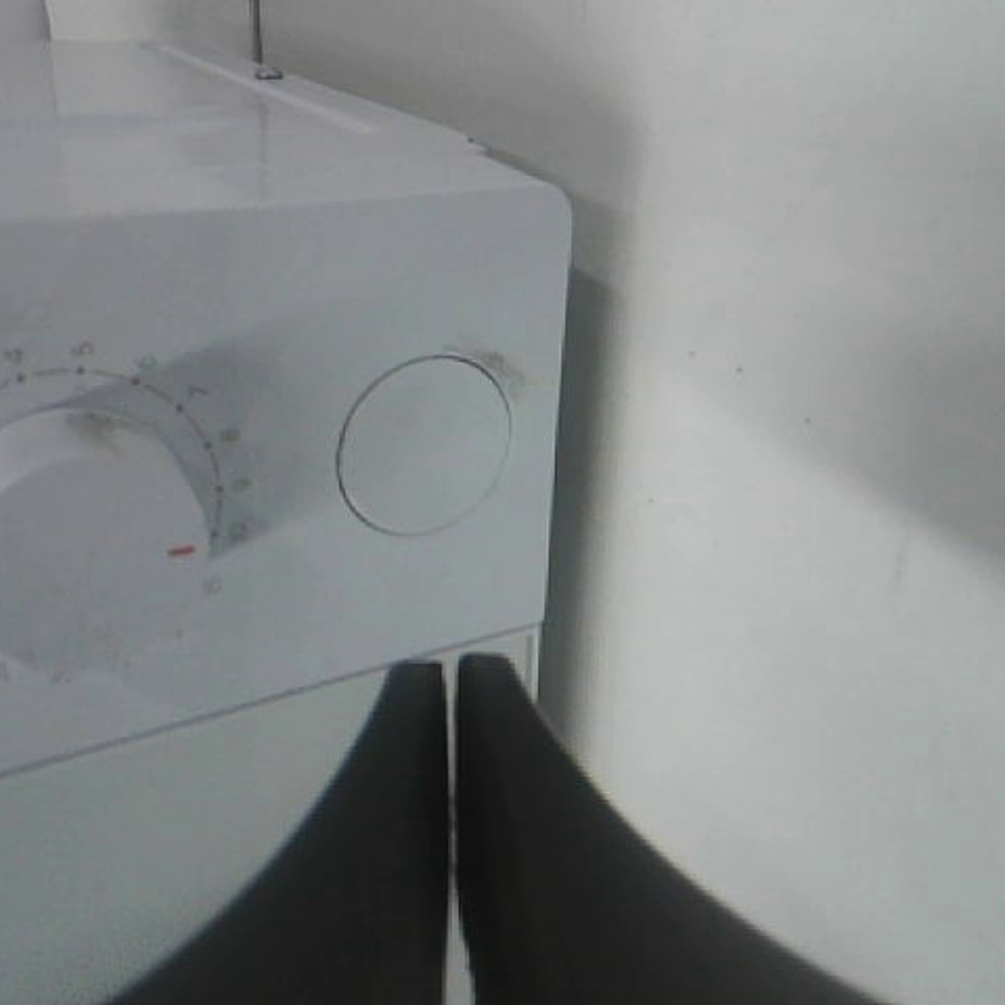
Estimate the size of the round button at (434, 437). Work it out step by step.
Actual size ≈ 3.4 cm
Opposite edges: (350, 505), (497, 387)
Size in pixels = √((497 − 350)² + (505 − 387)²) = 189 px
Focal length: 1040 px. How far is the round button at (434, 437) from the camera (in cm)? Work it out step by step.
Depth = focal length × actual size ÷ size in pixels = 1040 × 3.4 ÷ 189 = 18.7 cm
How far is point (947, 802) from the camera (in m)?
0.146
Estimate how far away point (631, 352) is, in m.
0.205
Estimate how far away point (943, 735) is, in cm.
14.6
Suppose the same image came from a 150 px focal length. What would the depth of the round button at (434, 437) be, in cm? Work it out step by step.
Depth = focal length × actual size ÷ size in pixels = 150 × 3.4 ÷ 189 = 2.7 cm
